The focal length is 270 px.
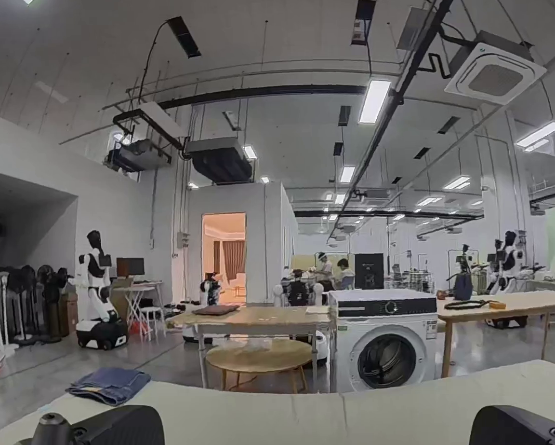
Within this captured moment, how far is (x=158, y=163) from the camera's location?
19.542 ft

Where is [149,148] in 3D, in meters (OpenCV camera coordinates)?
(-2.630, -1.582, 5.232)

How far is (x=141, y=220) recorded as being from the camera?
19.577ft

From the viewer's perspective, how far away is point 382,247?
831.7 centimetres

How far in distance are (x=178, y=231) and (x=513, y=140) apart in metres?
8.873

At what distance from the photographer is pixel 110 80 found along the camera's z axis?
5321mm

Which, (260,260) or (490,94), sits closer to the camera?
(490,94)

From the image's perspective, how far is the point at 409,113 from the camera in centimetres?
689.0

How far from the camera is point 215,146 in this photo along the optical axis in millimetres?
5443

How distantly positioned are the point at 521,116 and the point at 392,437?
8.830 metres

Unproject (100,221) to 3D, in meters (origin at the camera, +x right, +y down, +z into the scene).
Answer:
(-3.440, -0.163, 4.727)

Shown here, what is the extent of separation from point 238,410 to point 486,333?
4.066 m

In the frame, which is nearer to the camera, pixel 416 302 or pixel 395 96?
pixel 416 302

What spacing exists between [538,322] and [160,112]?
280.84 inches

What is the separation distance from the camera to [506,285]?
10.682 ft

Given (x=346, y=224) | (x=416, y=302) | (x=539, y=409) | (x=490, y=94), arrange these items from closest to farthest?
(x=539, y=409)
(x=416, y=302)
(x=490, y=94)
(x=346, y=224)

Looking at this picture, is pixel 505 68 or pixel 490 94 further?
pixel 490 94

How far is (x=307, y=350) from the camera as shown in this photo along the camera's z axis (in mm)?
1769

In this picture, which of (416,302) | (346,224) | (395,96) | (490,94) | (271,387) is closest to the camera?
(416,302)

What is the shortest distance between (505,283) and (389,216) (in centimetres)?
515.2

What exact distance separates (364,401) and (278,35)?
18.870 feet

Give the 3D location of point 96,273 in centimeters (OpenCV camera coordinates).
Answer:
(-246.7, 57.3, 319.7)

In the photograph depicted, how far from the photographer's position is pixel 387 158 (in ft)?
30.647
